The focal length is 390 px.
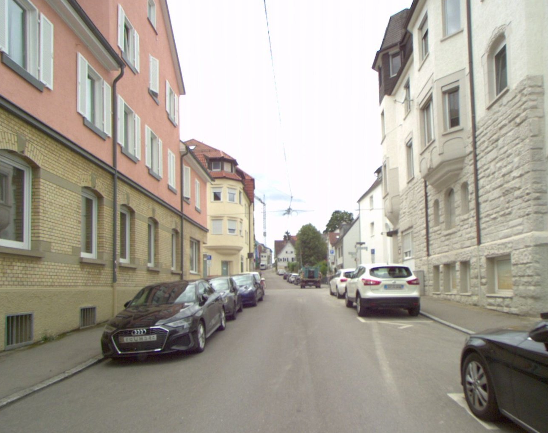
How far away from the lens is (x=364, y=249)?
42753mm

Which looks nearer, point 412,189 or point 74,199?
point 74,199

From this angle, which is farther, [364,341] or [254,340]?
[254,340]

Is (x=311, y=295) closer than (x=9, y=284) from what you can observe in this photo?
No

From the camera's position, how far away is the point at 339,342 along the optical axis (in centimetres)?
771

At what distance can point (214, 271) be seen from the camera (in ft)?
119

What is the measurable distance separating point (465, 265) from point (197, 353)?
394 inches

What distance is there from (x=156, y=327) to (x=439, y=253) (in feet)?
39.8

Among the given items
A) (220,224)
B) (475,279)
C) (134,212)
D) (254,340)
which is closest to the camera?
(254,340)

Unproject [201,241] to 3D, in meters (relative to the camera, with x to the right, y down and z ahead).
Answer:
(-4.18, 1.59, 23.19)

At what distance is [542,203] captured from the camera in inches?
352

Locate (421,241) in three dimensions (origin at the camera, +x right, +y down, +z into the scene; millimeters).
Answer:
(6836, 1192, 17328)

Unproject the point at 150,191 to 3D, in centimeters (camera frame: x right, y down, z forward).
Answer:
(-476, -89, 1577)

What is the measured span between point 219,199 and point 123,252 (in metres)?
29.6

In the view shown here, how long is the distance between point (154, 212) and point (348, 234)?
129 feet

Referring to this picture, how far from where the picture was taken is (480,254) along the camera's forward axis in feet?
37.4

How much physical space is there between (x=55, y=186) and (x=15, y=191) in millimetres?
891

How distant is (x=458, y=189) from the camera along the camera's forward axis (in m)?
13.4

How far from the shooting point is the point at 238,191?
38168 millimetres

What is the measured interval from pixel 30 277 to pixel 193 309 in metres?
3.75

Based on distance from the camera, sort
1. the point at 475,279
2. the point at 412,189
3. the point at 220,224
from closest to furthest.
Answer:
the point at 475,279 < the point at 412,189 < the point at 220,224

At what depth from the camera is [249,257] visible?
146ft

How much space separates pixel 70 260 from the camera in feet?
32.8
